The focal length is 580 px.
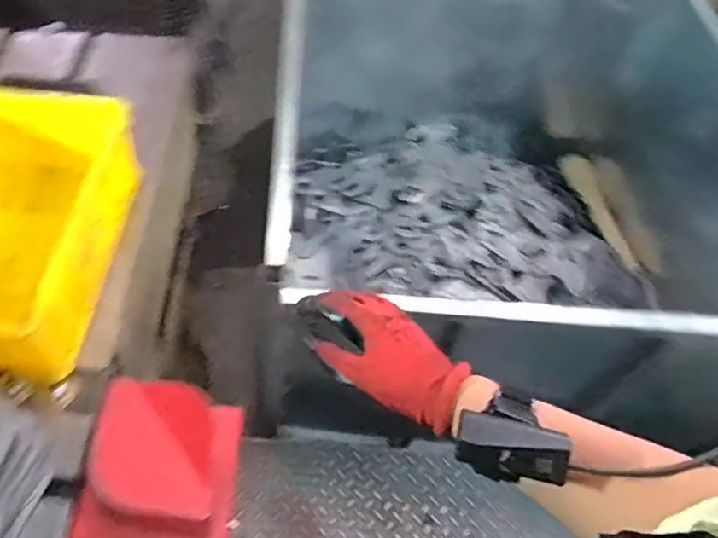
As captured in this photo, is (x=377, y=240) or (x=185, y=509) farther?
(x=377, y=240)

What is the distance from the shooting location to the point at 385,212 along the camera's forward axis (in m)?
1.922

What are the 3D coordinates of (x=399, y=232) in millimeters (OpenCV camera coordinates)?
(118, -120, 1895)

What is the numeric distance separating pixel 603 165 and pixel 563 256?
2.496 feet

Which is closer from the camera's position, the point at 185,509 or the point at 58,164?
the point at 185,509

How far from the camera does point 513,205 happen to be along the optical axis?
2.091 meters

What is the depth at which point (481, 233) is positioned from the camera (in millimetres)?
1973

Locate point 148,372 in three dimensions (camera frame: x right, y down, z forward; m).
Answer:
(-0.317, 0.156, 0.842)

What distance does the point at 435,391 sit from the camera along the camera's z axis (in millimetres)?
499

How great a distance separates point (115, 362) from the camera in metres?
0.668

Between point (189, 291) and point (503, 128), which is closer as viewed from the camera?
point (189, 291)

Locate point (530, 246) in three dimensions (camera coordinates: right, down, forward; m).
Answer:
(0.536, -0.078, 2.015)

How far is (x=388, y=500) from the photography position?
1.493 metres

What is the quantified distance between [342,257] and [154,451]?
4.158ft

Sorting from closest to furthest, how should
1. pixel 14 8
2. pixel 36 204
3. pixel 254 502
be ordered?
pixel 36 204
pixel 254 502
pixel 14 8

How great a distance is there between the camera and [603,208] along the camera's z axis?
272.8cm

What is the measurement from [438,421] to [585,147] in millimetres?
2319

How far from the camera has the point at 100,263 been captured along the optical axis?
0.654 metres

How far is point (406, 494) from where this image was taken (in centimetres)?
149.4

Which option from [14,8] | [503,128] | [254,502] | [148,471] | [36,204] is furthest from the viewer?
[503,128]

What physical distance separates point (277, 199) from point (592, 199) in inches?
76.69

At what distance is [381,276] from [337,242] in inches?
7.40

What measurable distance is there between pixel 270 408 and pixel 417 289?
1.878 feet
